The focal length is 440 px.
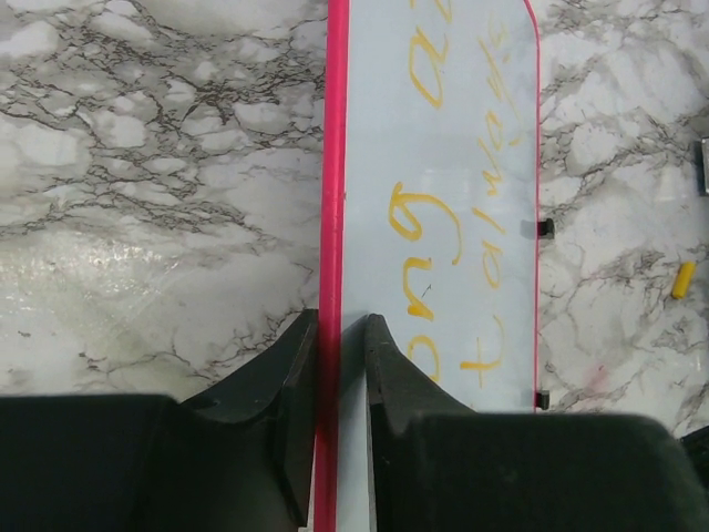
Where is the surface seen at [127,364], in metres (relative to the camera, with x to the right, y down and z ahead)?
(-0.149, 0.060, 0.280)

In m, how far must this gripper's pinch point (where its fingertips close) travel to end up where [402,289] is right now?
0.034

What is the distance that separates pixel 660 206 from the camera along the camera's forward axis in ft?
1.568

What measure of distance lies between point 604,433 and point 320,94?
336 mm

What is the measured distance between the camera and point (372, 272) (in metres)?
0.152

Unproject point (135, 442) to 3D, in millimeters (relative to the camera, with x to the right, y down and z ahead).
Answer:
(-17, 13, 32)

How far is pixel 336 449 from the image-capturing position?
0.413ft

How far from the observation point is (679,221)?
49.0 cm

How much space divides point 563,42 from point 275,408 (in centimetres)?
48.7

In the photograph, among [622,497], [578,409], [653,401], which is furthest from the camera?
[653,401]

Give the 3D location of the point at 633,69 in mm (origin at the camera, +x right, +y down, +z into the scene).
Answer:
(300, -219, 466)

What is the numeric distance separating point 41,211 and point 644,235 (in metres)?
0.545

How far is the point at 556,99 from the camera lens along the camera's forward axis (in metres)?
0.423

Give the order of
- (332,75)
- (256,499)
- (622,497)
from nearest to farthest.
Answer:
(622,497) < (256,499) < (332,75)

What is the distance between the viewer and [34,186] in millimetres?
262

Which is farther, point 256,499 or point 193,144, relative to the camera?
point 193,144

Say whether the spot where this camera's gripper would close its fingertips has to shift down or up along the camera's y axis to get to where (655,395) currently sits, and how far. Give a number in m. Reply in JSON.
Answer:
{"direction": "down", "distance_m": 0.117}

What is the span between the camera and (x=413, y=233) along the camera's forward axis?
18.2 centimetres

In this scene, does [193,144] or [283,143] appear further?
[283,143]

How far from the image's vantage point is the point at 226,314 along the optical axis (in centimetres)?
30.3

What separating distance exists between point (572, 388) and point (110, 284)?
412 mm

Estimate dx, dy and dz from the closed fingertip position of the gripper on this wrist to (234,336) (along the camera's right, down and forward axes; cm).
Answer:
(-8.0, 2.7, 15.6)

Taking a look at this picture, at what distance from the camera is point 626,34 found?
1.520 feet

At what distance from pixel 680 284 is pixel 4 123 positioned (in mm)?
623

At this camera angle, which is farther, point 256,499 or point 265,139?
point 265,139

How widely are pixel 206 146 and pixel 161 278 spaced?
9.6 centimetres

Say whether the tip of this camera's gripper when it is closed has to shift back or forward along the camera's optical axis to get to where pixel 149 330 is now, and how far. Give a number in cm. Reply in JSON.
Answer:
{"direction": "forward", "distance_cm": 13.5}
